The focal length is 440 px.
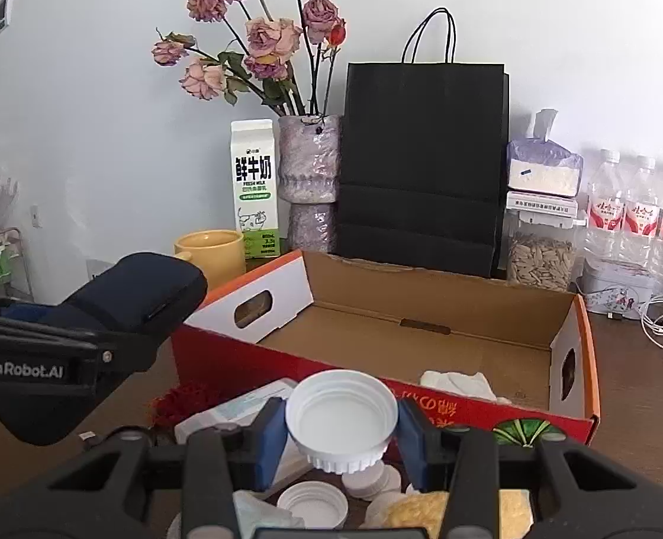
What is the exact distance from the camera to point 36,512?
50 millimetres

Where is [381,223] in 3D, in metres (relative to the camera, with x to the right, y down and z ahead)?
(0.077, -0.071, 0.677)

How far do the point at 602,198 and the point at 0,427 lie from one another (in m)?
0.791

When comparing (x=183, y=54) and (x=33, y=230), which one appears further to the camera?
(x=33, y=230)

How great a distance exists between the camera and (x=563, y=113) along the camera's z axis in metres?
0.593

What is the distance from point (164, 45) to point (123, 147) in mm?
477

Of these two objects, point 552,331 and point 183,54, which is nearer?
point 552,331

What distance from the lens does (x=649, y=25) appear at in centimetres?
47.6

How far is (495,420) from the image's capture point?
23.6cm

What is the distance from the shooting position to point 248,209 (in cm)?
71.2

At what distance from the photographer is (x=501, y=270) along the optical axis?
63.9 cm

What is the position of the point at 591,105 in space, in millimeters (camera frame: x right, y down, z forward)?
(400, -265, 566)

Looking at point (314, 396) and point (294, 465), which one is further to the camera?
point (294, 465)

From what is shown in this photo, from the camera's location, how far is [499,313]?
0.441 m

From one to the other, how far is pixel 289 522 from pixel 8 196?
1.945m

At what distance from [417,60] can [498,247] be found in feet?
1.104

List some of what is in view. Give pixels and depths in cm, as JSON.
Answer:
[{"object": "white plastic lid", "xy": [341, 413], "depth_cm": 13.7}, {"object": "flat packet", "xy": [229, 410], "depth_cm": 23.6}, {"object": "yellow sponge", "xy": [418, 514], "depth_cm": 15.6}]

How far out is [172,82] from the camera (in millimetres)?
932
